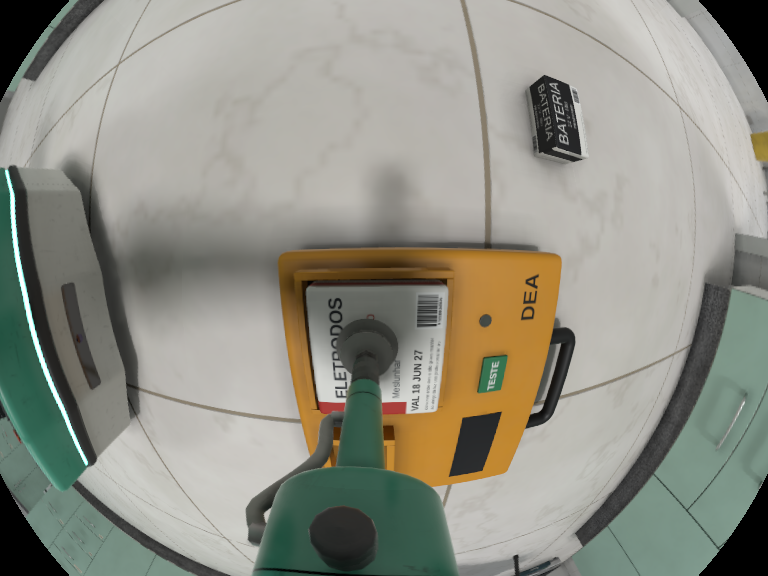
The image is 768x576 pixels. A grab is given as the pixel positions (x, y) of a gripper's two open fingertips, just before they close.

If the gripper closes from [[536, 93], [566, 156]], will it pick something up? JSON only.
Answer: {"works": false, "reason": "too_narrow"}

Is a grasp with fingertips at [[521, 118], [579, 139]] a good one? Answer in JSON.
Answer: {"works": true}

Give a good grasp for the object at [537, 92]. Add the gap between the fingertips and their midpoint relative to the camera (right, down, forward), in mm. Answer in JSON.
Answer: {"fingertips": [[530, 147], [577, 168]], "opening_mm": 70, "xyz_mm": [187, -142, 212]}

